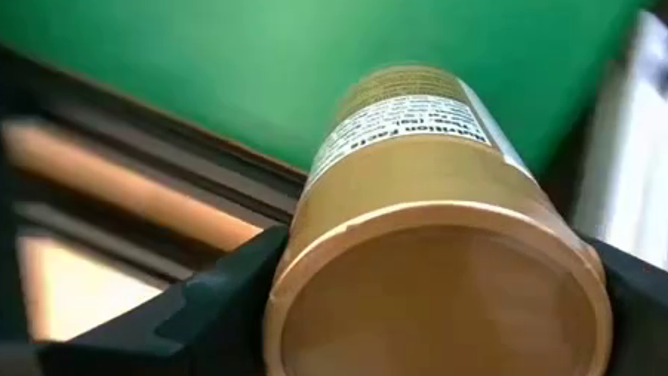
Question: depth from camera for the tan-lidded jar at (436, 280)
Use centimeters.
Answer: approx. 7.4 cm

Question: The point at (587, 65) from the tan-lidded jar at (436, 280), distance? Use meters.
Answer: approx. 0.125 m

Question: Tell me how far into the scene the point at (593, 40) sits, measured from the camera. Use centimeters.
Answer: approx. 15.5 cm

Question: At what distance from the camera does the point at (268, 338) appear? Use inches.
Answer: approx. 3.1 in

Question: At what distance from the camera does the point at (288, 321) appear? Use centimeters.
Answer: approx. 7.8 cm

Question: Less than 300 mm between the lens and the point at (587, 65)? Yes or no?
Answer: yes

